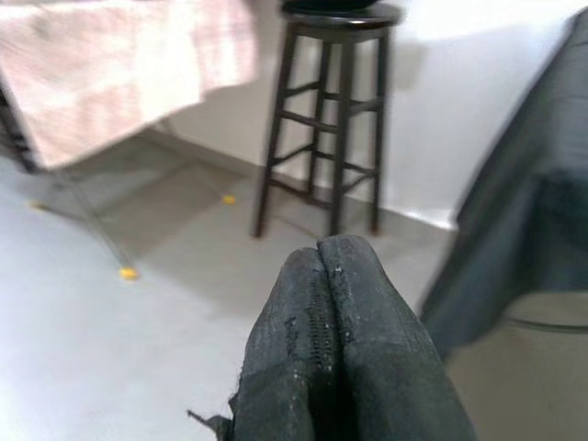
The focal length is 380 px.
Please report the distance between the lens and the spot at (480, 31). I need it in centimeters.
about 82.7 centimeters

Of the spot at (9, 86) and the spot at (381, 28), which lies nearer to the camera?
the spot at (9, 86)

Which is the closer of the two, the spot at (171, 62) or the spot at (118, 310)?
the spot at (171, 62)

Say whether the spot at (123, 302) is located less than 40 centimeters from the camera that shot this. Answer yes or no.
no

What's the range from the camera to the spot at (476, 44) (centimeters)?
about 84.0 centimeters

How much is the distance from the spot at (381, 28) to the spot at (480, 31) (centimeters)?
about 24.0 centimeters

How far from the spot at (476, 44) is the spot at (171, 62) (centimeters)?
about 66.3 centimeters

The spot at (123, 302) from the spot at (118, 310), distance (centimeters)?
about 2.4 centimeters

